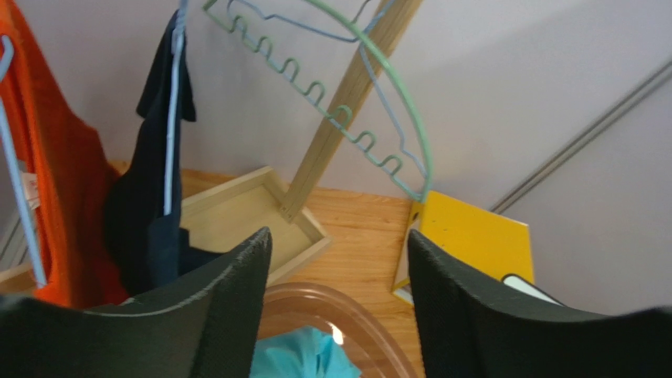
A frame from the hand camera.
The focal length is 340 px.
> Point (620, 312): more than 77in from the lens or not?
no
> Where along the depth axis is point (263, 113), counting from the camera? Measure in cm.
I'd say 69.3cm.
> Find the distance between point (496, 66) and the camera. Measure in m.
Depth: 0.691m.
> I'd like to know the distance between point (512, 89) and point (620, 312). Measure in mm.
It's about 576mm.
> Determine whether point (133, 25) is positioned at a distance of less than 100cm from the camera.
yes
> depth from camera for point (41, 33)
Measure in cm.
It's 51.4cm away.
